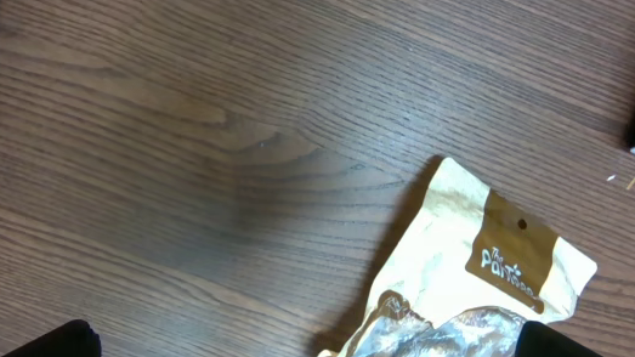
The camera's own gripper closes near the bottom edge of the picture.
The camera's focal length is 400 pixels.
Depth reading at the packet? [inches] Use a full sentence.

The packet has a depth from the camera of 10.4 inches.

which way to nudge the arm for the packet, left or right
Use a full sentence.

Measured against the claw, the packet lies right.

